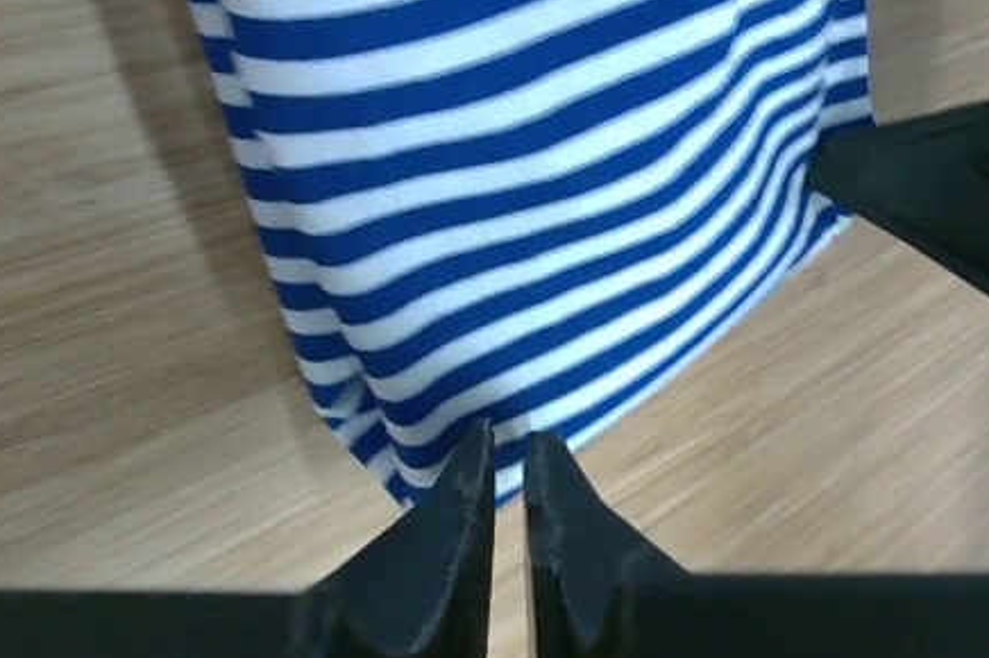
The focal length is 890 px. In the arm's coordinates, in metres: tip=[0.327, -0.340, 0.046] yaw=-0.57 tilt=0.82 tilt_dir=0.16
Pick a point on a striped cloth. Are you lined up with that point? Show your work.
Striped cloth: pixel (534, 30)
Spot straight below the gripper: (413, 382)
Error right in the image ≈ 0.008 m
Error up in the image ≈ 0.065 m
Image right, in the arm's axes = (cos(yaw), sin(yaw)) = (cos(-0.57), sin(-0.57)) = (0.842, -0.540)
Image up, in the arm's axes = (-sin(yaw), cos(yaw)) = (0.540, 0.842)
Move = error right × image right + error up × image up = 0.008 × (0.842, -0.540) + 0.065 × (0.540, 0.842) = (0.042, 0.050) m
Target = tip + move = (0.327, -0.340) + (0.042, 0.050) = (0.369, -0.290) m
Distance to move = √(0.042² + 0.050²) = 0.065 m
Lined up (within 0.02 m)? 0.065 ≥ 0.02, so no
